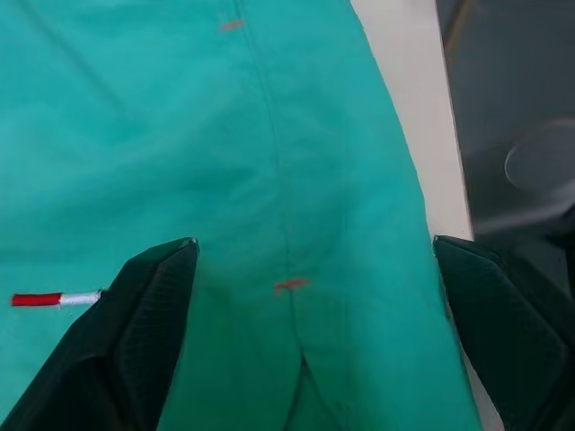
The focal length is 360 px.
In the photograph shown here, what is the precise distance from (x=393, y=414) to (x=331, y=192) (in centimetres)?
6.2

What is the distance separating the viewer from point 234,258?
9.9 centimetres

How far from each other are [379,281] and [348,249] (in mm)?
13

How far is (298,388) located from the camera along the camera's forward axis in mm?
91

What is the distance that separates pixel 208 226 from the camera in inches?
3.81

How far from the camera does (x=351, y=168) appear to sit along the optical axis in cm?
10.8

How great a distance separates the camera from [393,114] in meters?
0.113

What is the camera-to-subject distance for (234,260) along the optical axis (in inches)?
3.90

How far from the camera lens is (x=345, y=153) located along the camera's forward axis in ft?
0.361

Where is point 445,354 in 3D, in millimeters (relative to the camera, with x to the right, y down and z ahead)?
(39, 34, 86)

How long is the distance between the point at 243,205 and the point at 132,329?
5.1 centimetres

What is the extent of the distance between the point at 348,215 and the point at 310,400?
51 millimetres

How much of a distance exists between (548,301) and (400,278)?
0.033 meters

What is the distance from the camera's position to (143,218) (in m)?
0.100

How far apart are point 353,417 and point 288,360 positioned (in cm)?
2.1

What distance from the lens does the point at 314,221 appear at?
105 mm

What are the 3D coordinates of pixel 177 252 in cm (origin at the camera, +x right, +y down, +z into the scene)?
(-2.6, 0.9, 8.4)

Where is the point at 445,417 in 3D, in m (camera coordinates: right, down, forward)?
(0.037, 0.048, 0.083)
